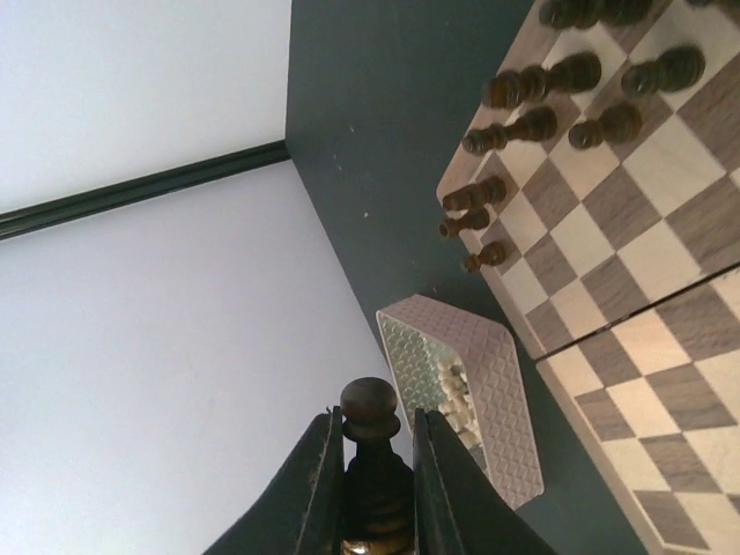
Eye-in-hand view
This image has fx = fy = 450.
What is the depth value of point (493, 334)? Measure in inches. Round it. About 14 inches
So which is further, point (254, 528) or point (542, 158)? Point (542, 158)
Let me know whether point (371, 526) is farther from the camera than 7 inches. No
